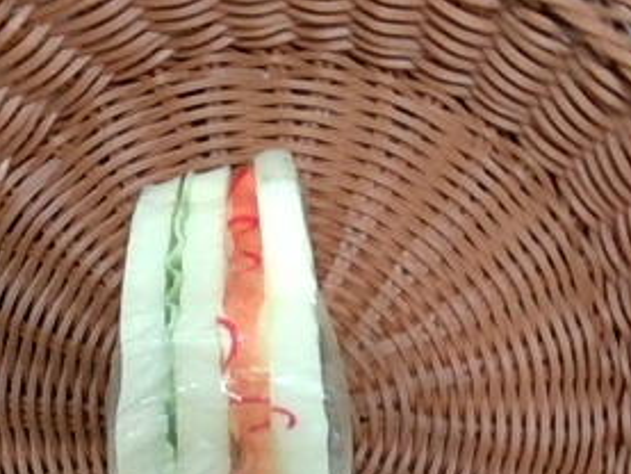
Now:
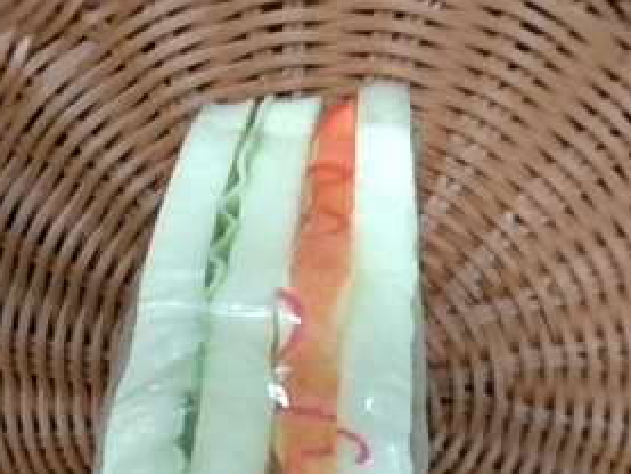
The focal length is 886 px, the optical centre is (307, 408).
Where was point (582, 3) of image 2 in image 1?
[437, 103]
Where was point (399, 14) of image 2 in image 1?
[298, 122]
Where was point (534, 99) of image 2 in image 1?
[408, 178]
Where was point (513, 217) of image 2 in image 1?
[401, 269]
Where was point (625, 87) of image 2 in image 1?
[477, 164]
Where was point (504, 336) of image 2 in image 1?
[404, 362]
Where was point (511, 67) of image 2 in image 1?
[388, 155]
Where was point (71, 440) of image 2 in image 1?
out of view
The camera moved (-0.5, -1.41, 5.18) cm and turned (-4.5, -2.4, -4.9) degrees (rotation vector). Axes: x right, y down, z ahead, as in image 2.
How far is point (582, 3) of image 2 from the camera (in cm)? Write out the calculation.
Same point in image 1: (437, 103)
Lens distortion: small
With the camera's turn undone = (437, 103) rotated by (4.5, 2.4, 4.9) degrees = (509, 35)
Shift in x = 509 − 582 = -73 px
Pixels from centre = 509 − 307 = 202 px
Depth = (focal length × move right − pixels from centre × move ahead) / shift = (886 × (-0.5) − 202 × 5.18) / (-73) = (-443 − 1046.36) / (-73) = -1489.36 / (-73) = 20.4 cm
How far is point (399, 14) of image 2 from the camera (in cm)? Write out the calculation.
Same point in image 1: (298, 122)
Lens distortion: small
With the camera's turn undone = (298, 122) rotated by (4.5, 2.4, 4.9) degrees = (364, 45)
Shift in x = 364 − 399 = -35 px
Pixels from centre = 364 − 307 = 57 px
Depth = (focal length × move right − pixels from centre × move ahead) / shift = (886 × (-0.5) − 57 × 5.18) / (-35) = (-443 − 295.26) / (-35) = -738.26 / (-35) = 21.1 cm
